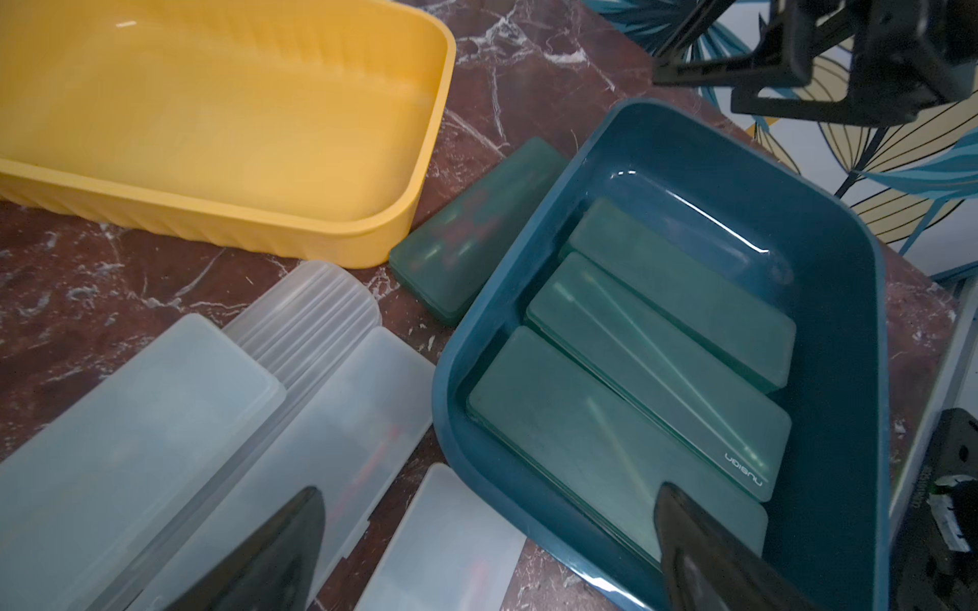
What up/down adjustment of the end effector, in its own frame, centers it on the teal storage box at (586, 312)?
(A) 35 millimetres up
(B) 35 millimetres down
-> B
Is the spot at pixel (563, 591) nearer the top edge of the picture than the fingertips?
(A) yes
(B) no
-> B
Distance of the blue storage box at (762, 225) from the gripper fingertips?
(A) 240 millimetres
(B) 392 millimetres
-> B
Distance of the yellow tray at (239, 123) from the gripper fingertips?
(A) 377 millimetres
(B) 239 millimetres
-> A
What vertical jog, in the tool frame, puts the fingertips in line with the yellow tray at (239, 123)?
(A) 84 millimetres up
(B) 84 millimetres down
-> A
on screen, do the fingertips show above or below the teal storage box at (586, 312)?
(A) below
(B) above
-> A
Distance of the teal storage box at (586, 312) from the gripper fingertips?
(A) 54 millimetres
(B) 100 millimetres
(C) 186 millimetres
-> C
